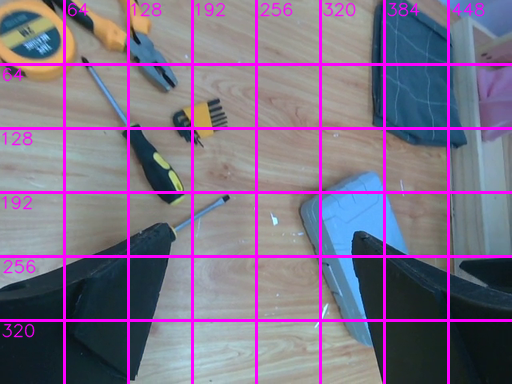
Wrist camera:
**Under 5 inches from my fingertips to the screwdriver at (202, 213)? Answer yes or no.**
no

